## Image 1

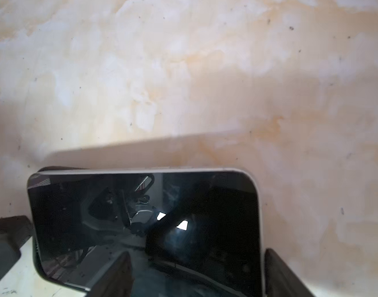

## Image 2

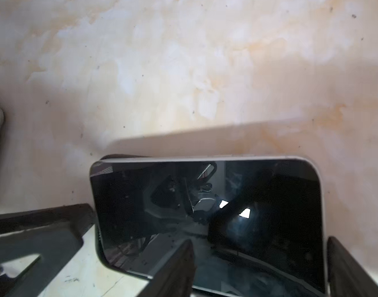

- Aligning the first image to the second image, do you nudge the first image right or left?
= right
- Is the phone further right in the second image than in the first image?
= yes
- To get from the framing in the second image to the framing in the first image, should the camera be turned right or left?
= right
